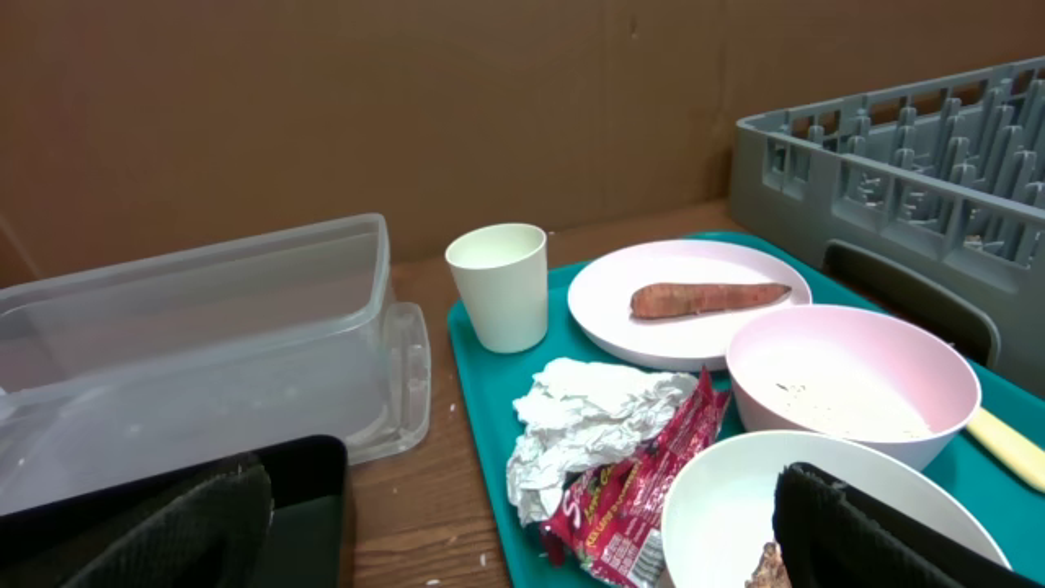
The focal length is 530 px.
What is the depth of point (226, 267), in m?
0.436
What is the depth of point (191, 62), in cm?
49.5
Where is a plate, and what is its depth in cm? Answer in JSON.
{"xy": [676, 343], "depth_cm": 39.3}
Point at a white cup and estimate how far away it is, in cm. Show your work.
Pixel: (506, 311)
Edges: (495, 226), (499, 352)
Size in the image = sqrt((499 - 495)**2 + (352 - 226)**2) = 126 px
Actual size ~ 9.8 cm
Distance from the camera = focal length * actual size / size in the image = 530 * 9.8 / 126 = 41.2 cm
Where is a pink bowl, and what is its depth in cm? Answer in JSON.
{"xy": [851, 350], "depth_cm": 33.0}
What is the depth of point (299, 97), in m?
0.523
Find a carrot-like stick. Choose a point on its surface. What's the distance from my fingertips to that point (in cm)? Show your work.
Where the fingertips would meet: at (518, 483), depth ~ 9.5 cm
Carrot-like stick: at (662, 301), depth ~ 40.9 cm
Ahead = object depth - fingertip depth = 40.9 - 9.5 = 31.4 cm
Right of the fingertips ~ 10.7 cm
Down from the fingertips ~ -3.0 cm
Total distance = sqrt(ahead**2 + right**2 + down**2) = sqrt(31.4**2 + 10.7**2 + (-3.0)**2) = 33.3 cm
